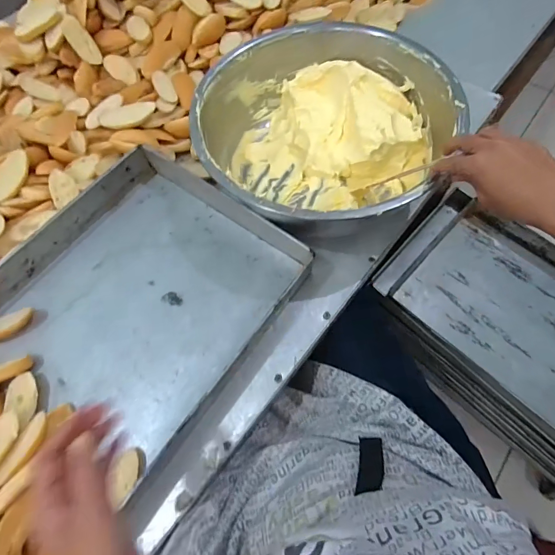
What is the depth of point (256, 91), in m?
0.506
